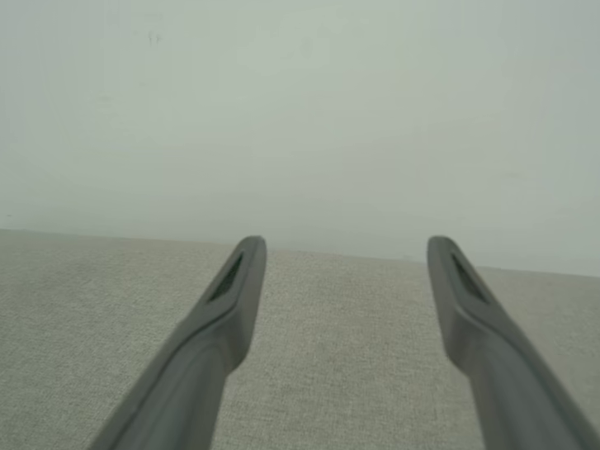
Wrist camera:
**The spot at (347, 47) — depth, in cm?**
Maybe 56.8cm.

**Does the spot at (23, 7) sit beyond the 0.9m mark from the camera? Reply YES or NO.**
NO

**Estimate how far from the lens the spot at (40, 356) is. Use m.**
Somewhere near 0.337m.

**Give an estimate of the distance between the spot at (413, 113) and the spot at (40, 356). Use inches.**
Straight line: 20.5in.

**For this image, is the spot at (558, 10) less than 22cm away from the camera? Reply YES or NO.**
NO

